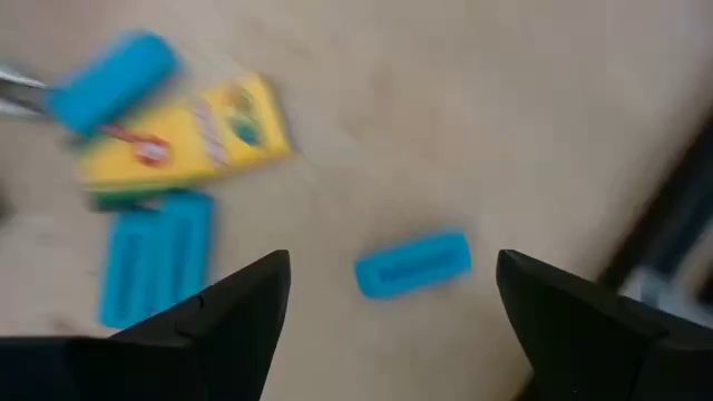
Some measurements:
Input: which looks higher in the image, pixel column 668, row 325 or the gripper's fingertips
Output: In the image, the gripper's fingertips appear higher than pixel column 668, row 325.
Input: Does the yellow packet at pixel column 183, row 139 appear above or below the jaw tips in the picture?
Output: The yellow packet at pixel column 183, row 139 appears above the jaw tips in the picture.
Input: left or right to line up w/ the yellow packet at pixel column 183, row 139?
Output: Left!
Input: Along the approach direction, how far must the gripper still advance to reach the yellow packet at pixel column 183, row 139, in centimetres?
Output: Still 7.3 cm.
